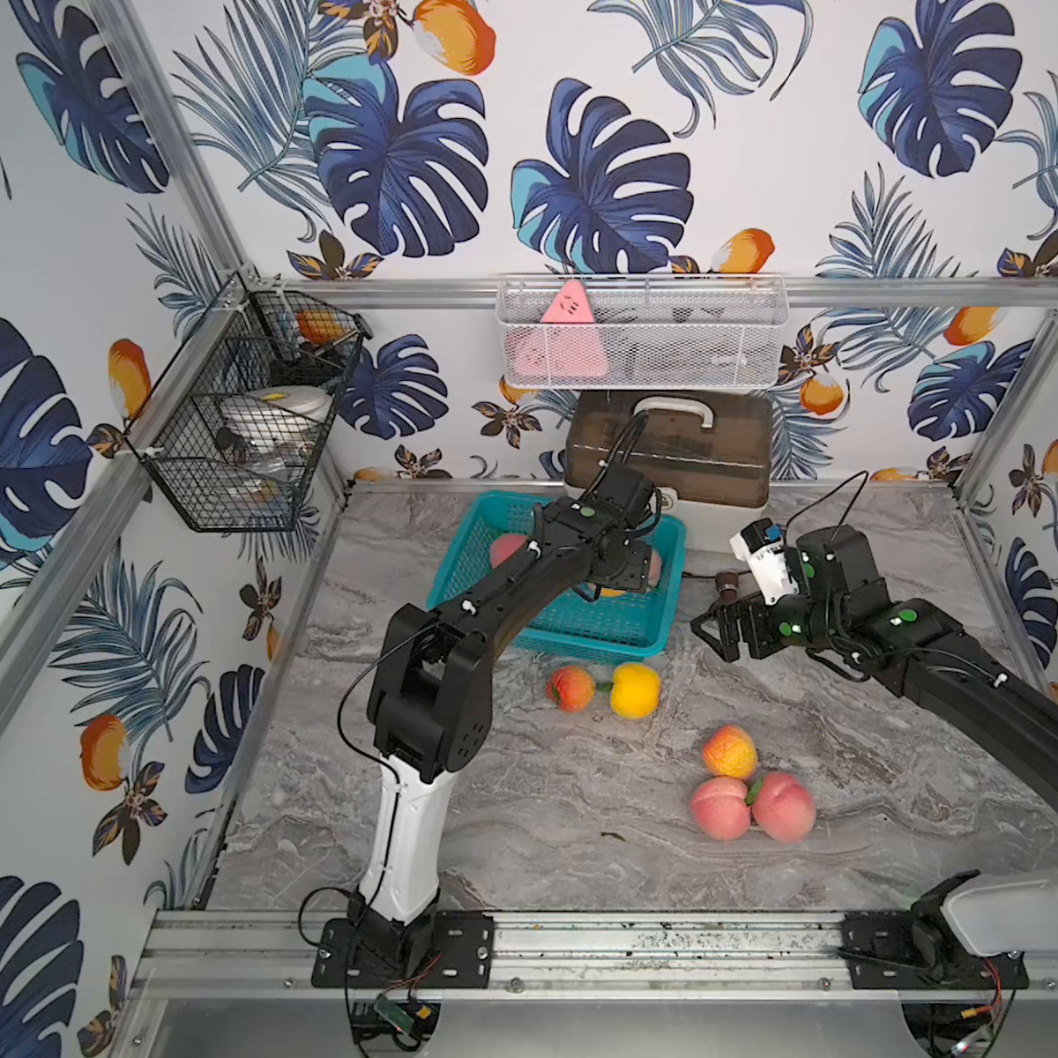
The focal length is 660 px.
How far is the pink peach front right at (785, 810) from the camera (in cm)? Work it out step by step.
Edge pixels: (761, 786), (809, 834)
Actual span ≈ 7.9 cm
Span in the image = √((809 - 761)² + (834 - 786)²) = 68 px
Distance from the camera = focal length · actual span / span in the image = 660 · 7.9 / 68 = 76.7 cm
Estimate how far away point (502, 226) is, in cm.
89.8
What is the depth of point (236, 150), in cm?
81.9
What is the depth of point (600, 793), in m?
0.883
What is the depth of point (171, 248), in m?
0.820
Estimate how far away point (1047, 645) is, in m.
1.039
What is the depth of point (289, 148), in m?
0.820
